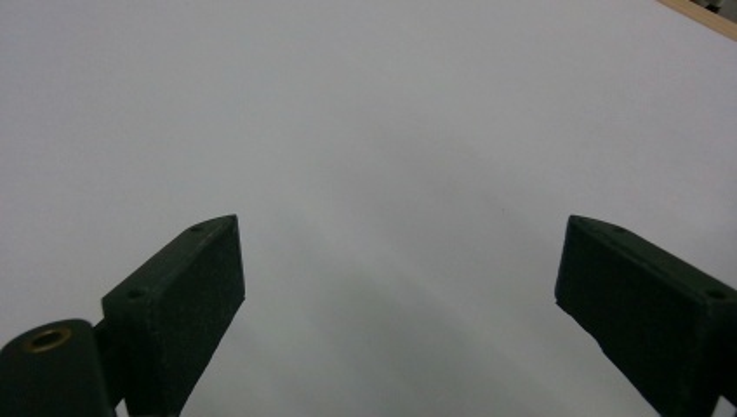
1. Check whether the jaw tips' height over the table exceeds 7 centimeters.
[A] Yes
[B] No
[B] No
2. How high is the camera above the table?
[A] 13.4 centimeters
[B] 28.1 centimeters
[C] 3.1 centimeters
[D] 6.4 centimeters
[A] 13.4 centimeters
